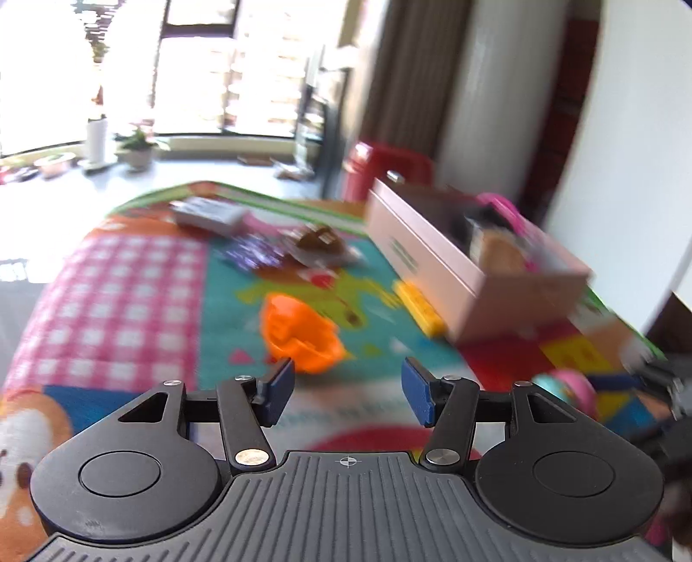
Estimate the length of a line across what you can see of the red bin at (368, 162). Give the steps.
Physical size ~ 26.1 cm
Edge pixels: (345, 170), (433, 174)
Size in pixels = sqrt((433 - 345)**2 + (174 - 170)**2) = 88 px
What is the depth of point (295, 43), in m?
2.23
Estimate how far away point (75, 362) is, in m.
0.15
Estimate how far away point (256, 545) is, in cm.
3.6
